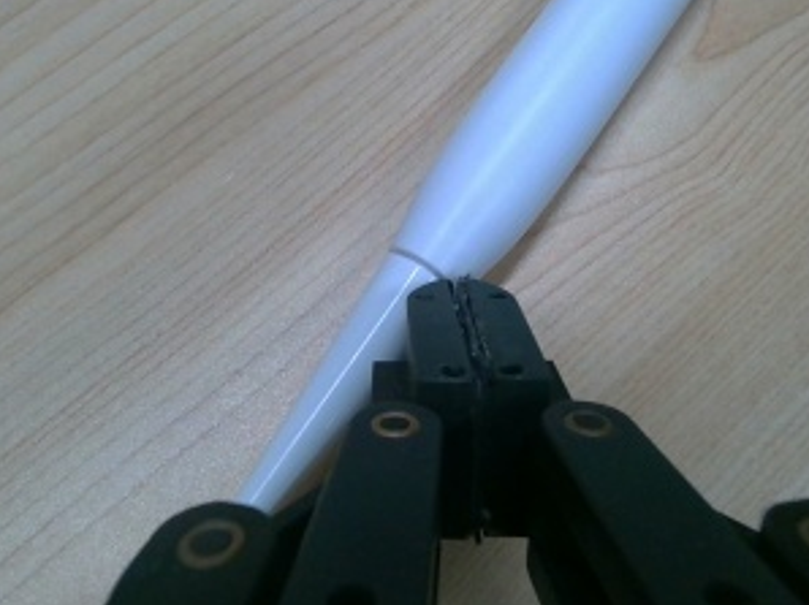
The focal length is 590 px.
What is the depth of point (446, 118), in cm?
13.7
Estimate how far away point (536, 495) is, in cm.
7.7
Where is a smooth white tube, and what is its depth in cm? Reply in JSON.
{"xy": [560, 85], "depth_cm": 12.4}
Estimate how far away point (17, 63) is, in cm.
14.2
